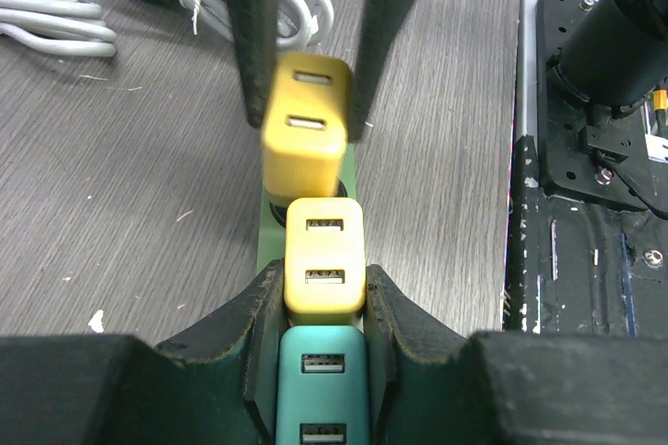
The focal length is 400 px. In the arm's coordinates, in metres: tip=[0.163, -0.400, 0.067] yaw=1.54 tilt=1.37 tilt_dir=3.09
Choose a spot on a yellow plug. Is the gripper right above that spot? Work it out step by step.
Yellow plug: at (325, 235)
Where the gripper would land: (322, 273)
Gap right in the image ≈ -0.001 m
Gap up in the image ≈ 0.003 m
Image right, in the arm's axes = (cos(yaw), sin(yaw)) = (cos(1.54), sin(1.54)) = (0.031, 1.000)
Image up, in the arm's axes = (-sin(yaw), cos(yaw)) = (-1.000, 0.031)
Move = gap right * image right + gap up * image up = -0.001 * (0.031, 1.000) + 0.003 * (-1.000, 0.031) = (-0.003, -0.001) m
New position = tip + move = (0.163, -0.400) + (-0.003, -0.001) = (0.160, -0.401) m
Distance to move = sqrt((-0.003)^2 + (-0.001)^2) = 0.003 m
Lined up (within 0.02 m)? 0.003 < 0.02, so yes
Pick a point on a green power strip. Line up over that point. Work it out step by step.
Green power strip: at (270, 229)
Where the gripper would land: (322, 273)
Gap right in the image ≈ -0.022 m
Gap up in the image ≈ 0.029 m
Image right, in the arm's axes = (cos(yaw), sin(yaw)) = (cos(1.54), sin(1.54)) = (0.031, 1.000)
Image up, in the arm's axes = (-sin(yaw), cos(yaw)) = (-1.000, 0.031)
Move = gap right * image right + gap up * image up = -0.022 * (0.031, 1.000) + 0.029 * (-1.000, 0.031) = (-0.030, -0.021) m
New position = tip + move = (0.163, -0.400) + (-0.030, -0.021) = (0.133, -0.421) m
Distance to move = sqrt((-0.030)^2 + (-0.021)^2) = 0.037 m
Lined up already (within 0.02 m)? 0.037 >= 0.02, so no
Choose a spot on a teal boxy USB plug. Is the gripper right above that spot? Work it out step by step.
Teal boxy USB plug: at (322, 373)
Where the gripper would land: (322, 273)
Gap right in the image ≈ -0.001 m
Gap up in the image ≈ -0.038 m
Image right, in the arm's axes = (cos(yaw), sin(yaw)) = (cos(1.54), sin(1.54)) = (0.031, 1.000)
Image up, in the arm's axes = (-sin(yaw), cos(yaw)) = (-1.000, 0.031)
Move = gap right * image right + gap up * image up = -0.001 * (0.031, 1.000) + (-0.038) * (-1.000, 0.031) = (0.038, -0.002) m
New position = tip + move = (0.163, -0.400) + (0.038, -0.002) = (0.201, -0.402) m
Distance to move = sqrt(0.038^2 + (-0.002)^2) = 0.038 m
Lined up (within 0.02 m)? 0.038 >= 0.02, so no
